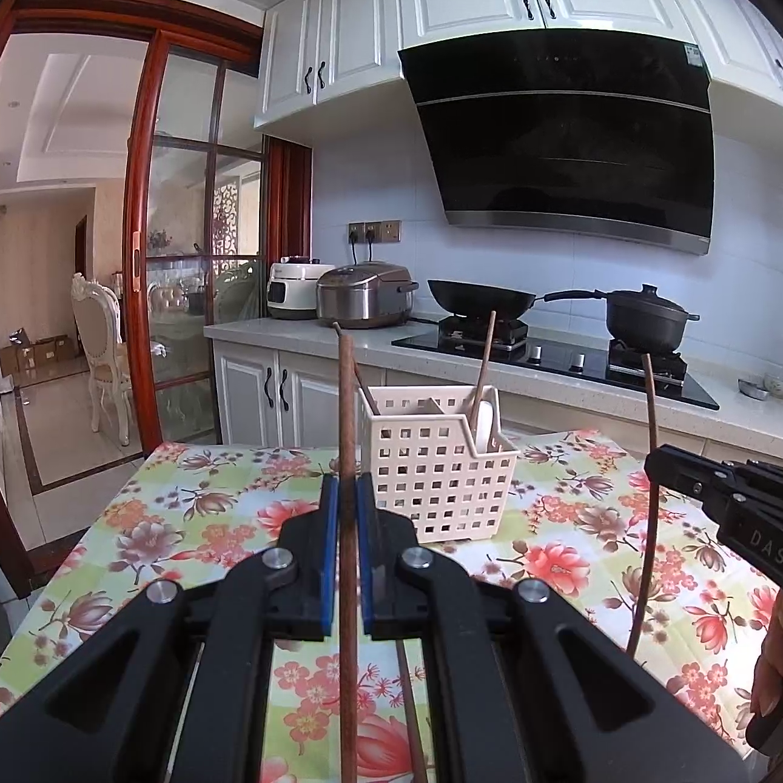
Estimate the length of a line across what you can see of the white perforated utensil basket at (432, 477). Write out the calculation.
True size ≈ 16.1 cm
Opposite edges: (439, 385), (441, 540)
Apparent size = √((441 − 439)² + (540 − 385)²) = 155 px
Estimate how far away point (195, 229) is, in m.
1.35
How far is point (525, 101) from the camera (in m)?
0.71
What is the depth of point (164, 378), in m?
1.38
